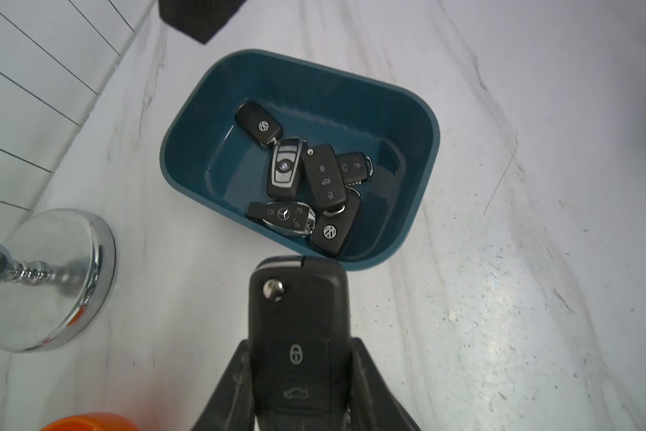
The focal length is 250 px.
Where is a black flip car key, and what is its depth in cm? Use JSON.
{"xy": [299, 319], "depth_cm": 7.4}
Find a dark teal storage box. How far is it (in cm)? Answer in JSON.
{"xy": [339, 108], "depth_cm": 27.7}
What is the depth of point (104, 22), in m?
0.397
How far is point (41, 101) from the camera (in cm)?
34.6
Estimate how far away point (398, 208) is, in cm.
24.1
